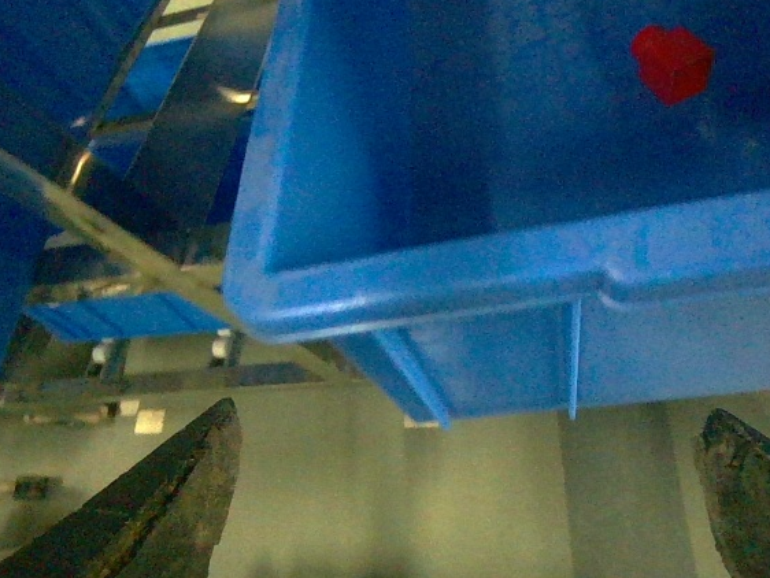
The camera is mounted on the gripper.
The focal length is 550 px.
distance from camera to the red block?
about 37.5 centimetres
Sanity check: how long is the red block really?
about 6.2 centimetres
